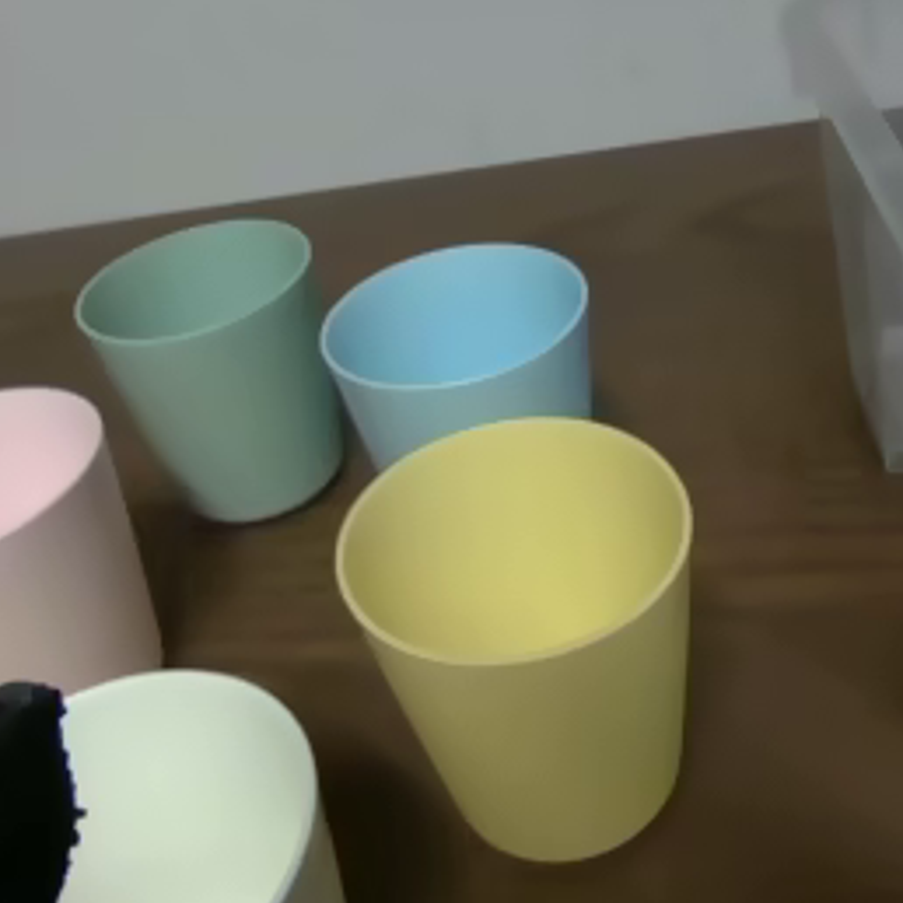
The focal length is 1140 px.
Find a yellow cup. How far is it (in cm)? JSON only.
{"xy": [516, 540], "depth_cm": 28.5}
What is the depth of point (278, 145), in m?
0.597
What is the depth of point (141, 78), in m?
0.575
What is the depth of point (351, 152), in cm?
59.8
